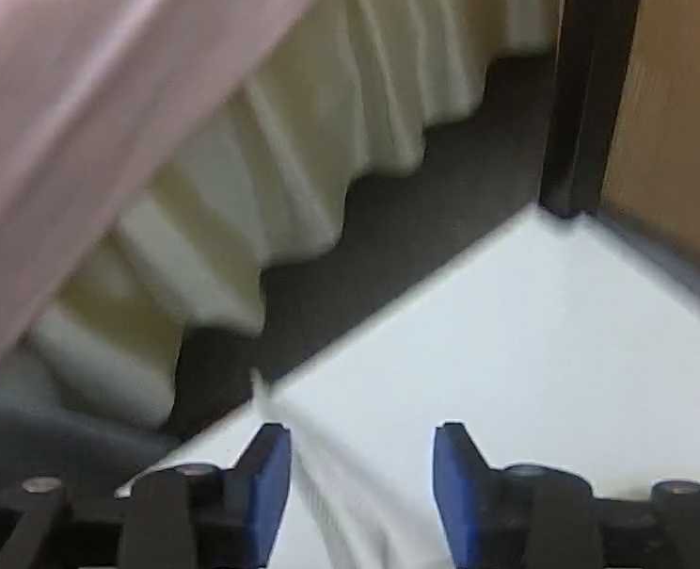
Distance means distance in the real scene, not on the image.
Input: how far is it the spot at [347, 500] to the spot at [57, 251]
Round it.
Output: roughly 31 centimeters
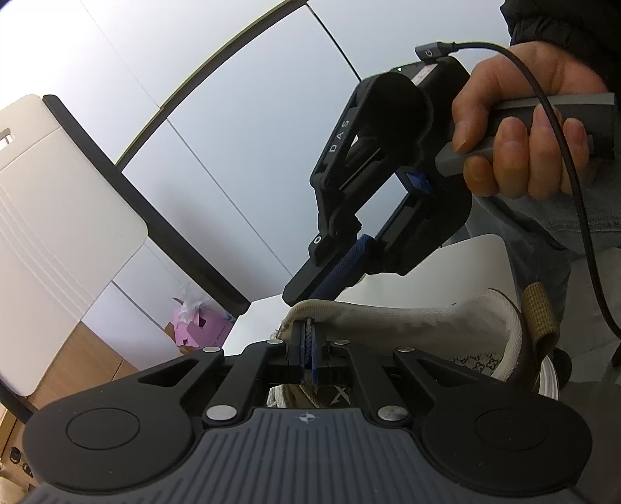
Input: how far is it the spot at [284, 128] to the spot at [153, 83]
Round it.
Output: roughly 30 centimeters
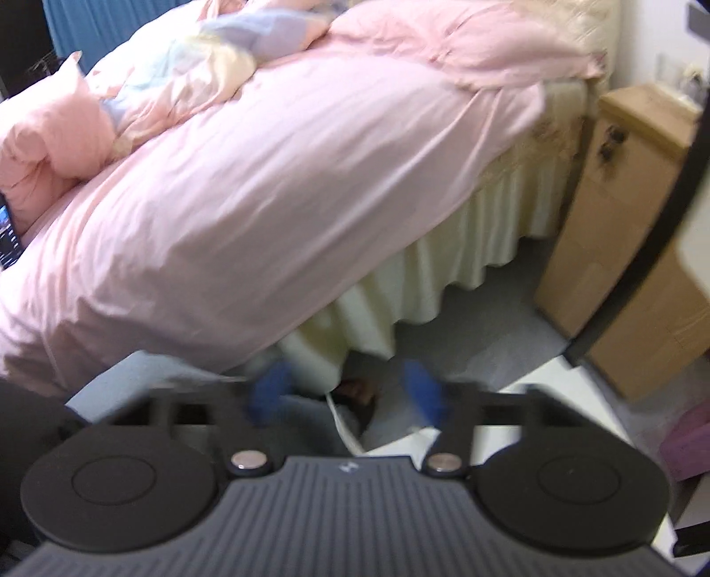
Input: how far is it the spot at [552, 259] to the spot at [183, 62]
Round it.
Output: roughly 92 centimeters
